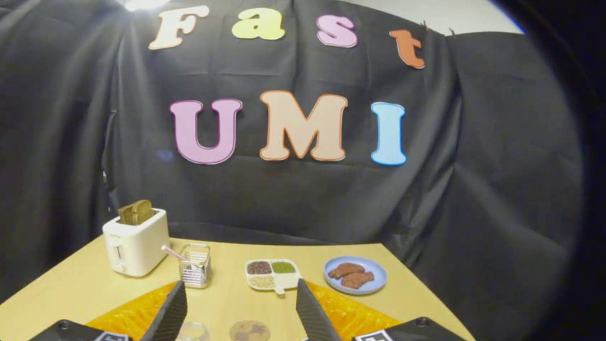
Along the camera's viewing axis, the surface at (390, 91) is 0.919 meters out.
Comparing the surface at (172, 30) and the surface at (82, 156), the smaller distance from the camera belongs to the surface at (82, 156).
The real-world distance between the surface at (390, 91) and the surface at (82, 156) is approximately 1.305 meters.
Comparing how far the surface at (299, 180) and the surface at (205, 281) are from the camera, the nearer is the surface at (205, 281).
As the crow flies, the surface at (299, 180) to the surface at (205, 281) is 0.535 meters.
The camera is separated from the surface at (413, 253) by 0.960 meters.
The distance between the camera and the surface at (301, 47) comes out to 0.839 meters.
